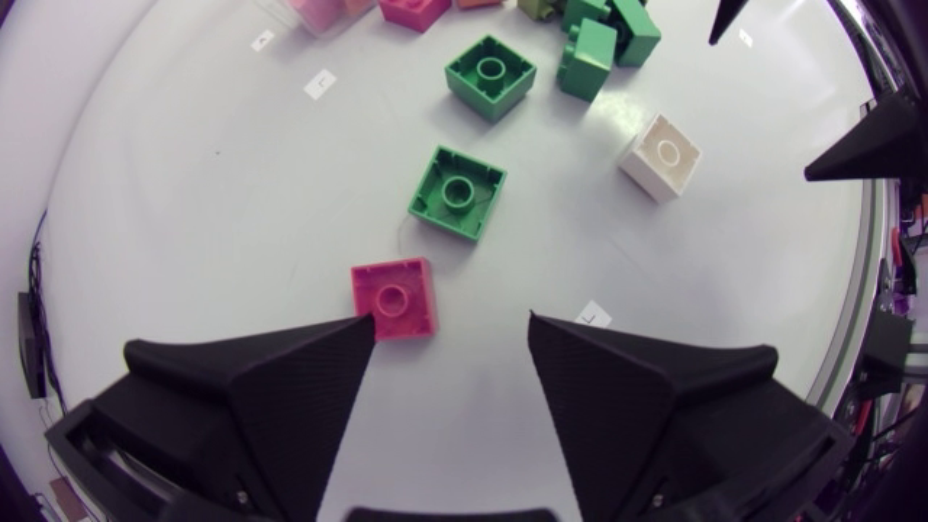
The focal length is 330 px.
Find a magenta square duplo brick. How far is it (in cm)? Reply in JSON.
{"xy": [392, 284], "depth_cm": 13.1}
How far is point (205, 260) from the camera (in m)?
0.166
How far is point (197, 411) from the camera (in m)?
0.036
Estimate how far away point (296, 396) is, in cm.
5.9
